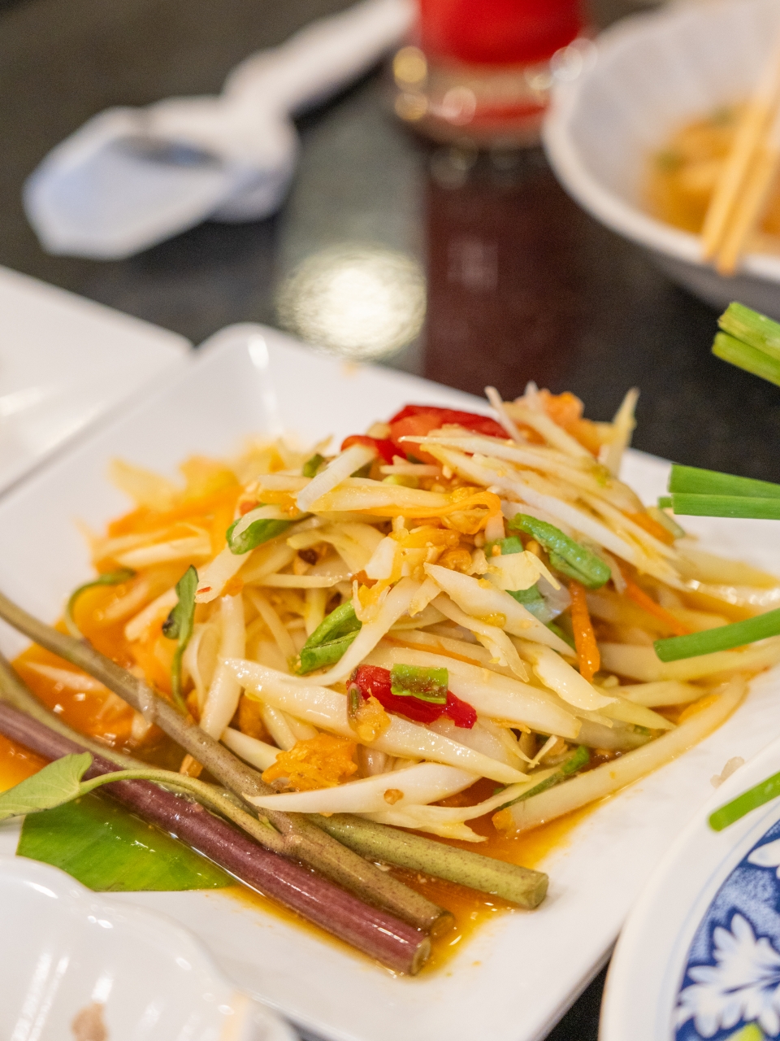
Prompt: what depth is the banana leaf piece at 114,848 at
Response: Roughly 15 inches.

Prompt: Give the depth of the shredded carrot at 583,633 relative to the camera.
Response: Roughly 15 inches.

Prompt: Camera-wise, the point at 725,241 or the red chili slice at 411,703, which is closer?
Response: The red chili slice at 411,703.

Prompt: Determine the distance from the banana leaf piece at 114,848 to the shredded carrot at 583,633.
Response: Roughly 5 inches.

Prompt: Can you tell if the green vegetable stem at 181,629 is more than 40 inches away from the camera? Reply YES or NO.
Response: NO.

